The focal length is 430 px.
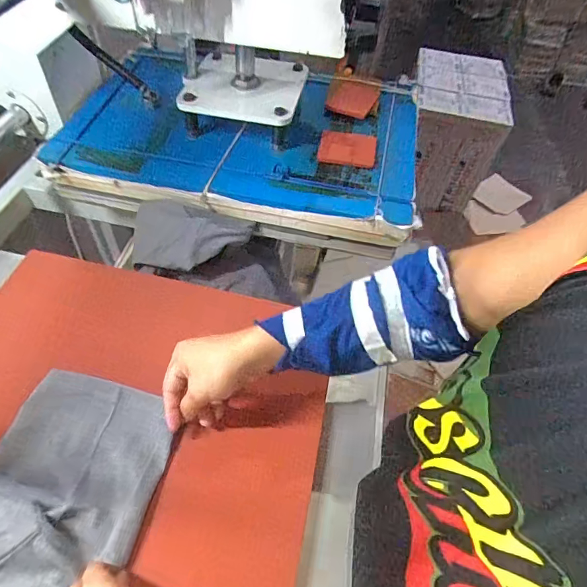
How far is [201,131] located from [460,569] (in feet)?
2.163

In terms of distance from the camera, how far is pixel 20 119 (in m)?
0.763

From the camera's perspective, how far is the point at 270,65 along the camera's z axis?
734 mm

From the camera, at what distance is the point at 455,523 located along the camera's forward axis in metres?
0.262

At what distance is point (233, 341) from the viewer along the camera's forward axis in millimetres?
430

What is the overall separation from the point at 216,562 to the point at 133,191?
0.538m

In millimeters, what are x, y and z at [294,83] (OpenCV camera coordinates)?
(0, -370, 737)

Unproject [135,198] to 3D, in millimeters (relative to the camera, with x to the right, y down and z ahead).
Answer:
(-268, -162, 702)

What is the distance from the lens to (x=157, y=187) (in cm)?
66.6

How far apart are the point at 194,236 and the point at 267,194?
12.9 centimetres

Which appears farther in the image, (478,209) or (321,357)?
(478,209)

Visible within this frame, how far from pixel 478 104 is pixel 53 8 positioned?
135.5 centimetres

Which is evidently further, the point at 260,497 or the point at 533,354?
the point at 260,497

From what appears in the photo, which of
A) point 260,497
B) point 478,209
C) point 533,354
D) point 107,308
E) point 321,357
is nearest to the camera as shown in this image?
point 533,354

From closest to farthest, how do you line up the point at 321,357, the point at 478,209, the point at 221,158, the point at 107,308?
the point at 321,357 → the point at 107,308 → the point at 221,158 → the point at 478,209

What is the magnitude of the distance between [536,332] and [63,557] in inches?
16.50

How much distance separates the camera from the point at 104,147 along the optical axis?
0.691 m

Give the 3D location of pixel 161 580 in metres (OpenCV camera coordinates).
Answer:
(-0.123, 0.264, 0.401)

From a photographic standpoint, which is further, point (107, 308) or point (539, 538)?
point (107, 308)

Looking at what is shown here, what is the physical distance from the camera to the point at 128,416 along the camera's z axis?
472 mm

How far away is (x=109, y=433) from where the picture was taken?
0.462 meters

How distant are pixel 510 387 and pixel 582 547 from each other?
7.2 centimetres

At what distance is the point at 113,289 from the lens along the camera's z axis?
1.865 feet
